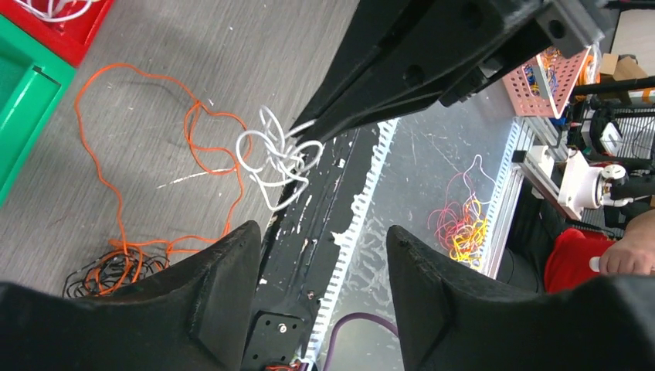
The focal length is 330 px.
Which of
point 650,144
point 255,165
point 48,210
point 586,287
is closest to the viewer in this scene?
point 586,287

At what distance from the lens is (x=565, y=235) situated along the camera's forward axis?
1002 mm

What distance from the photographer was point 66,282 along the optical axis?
0.866ft

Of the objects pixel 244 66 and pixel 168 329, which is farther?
pixel 244 66

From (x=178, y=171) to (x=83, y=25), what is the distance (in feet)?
0.444

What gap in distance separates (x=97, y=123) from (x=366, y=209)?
1.086ft

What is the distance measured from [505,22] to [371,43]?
0.052 m

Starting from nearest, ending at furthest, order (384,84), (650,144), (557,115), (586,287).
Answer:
1. (586,287)
2. (384,84)
3. (557,115)
4. (650,144)

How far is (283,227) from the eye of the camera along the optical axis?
0.400 metres

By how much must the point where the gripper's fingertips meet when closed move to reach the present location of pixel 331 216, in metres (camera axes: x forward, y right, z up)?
(0.290, 0.008, -0.019)

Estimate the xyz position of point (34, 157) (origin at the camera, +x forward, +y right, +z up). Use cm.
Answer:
(25.6, -22.7, 2.3)

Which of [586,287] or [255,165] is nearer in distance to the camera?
[586,287]

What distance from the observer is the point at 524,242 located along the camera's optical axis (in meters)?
1.010

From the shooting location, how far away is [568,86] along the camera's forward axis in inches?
27.56

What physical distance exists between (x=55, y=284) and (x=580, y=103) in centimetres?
432.4

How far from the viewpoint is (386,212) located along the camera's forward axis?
506 millimetres

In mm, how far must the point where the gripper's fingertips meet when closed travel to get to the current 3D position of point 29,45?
218

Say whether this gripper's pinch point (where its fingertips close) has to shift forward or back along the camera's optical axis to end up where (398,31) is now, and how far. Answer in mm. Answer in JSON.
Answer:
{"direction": "back", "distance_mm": 23}

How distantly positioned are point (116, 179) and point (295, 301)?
9.69 inches

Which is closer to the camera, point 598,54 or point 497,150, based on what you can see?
point 497,150

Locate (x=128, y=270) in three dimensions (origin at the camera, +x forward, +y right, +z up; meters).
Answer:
(0.272, -0.163, -0.068)

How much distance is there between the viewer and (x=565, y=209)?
91.4 cm

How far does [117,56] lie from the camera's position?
281 mm

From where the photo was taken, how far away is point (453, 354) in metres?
0.068

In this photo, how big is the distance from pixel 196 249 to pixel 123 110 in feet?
0.480

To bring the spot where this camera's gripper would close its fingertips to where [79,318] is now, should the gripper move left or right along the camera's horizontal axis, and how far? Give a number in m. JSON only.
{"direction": "left", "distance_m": 0.031}

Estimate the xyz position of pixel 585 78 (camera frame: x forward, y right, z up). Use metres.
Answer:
(3.149, 2.460, 1.041)
